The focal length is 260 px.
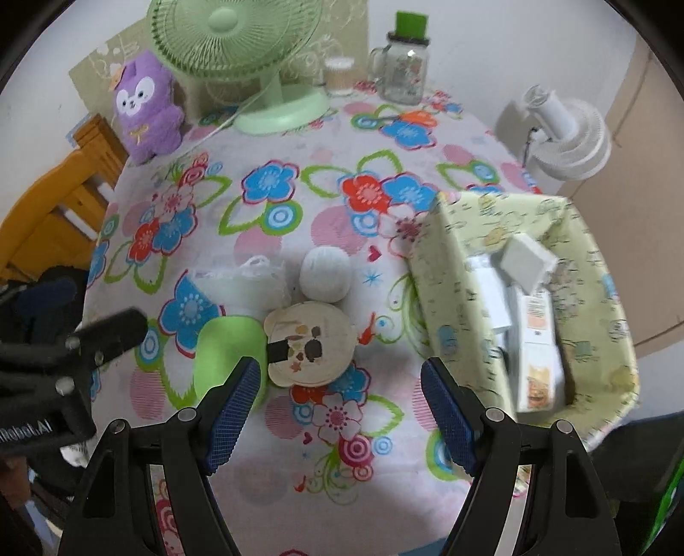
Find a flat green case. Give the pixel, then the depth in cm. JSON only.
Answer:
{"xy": [222, 355], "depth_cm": 21.6}

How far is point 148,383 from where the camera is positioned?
210 mm

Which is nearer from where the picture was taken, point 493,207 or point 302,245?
point 493,207

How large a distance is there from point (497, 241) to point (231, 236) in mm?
275

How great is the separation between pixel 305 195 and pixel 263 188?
0.190ft

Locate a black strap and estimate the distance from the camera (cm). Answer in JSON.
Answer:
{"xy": [278, 351], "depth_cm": 21.5}

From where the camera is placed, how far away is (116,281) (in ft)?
0.85

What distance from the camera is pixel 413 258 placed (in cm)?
22.7

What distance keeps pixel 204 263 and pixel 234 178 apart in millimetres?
132

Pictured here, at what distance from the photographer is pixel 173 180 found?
325 mm

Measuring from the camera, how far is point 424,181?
29.6 cm

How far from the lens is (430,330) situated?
8.13 inches

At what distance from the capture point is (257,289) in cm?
20.8

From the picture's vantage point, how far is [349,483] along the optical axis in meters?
0.18

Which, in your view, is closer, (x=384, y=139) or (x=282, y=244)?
(x=282, y=244)

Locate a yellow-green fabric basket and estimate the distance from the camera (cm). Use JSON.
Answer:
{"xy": [440, 274], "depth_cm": 16.9}

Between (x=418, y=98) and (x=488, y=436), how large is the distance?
50.2 centimetres

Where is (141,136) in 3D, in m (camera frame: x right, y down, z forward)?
(-0.350, -0.277, 0.303)

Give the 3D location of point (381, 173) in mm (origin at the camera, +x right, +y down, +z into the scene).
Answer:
(52, -149, 303)
